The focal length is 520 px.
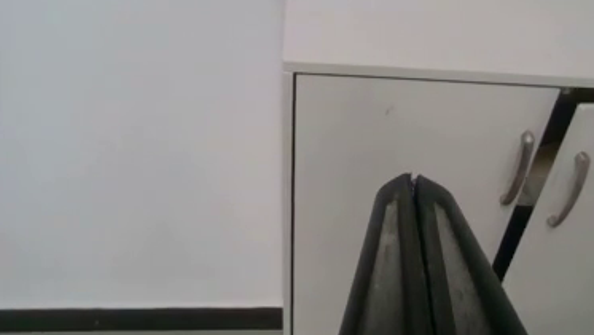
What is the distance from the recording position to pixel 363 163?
0.463 metres

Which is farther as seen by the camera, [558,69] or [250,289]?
[250,289]

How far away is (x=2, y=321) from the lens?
1.024 m

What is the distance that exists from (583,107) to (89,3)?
1.854 feet

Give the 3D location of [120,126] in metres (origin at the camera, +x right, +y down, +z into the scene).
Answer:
(-0.243, -0.054, 0.777)

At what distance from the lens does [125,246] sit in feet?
3.025

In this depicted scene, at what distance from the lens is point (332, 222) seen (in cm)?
50.5

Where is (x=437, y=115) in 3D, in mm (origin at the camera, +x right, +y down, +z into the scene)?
(118, -44, 435)

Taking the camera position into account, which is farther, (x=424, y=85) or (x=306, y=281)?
(x=306, y=281)

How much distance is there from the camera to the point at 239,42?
0.696m

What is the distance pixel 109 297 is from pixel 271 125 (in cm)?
49.1

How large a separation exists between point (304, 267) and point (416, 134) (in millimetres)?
188

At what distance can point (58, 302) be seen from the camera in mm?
1011

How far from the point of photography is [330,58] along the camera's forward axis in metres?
0.410

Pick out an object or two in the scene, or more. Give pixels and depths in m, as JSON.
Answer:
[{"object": "cabinet", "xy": [500, 18], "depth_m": 0.506}]

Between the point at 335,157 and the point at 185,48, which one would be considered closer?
the point at 335,157

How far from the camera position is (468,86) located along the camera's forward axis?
1.374 feet

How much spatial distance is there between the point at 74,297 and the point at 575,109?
2.979 ft
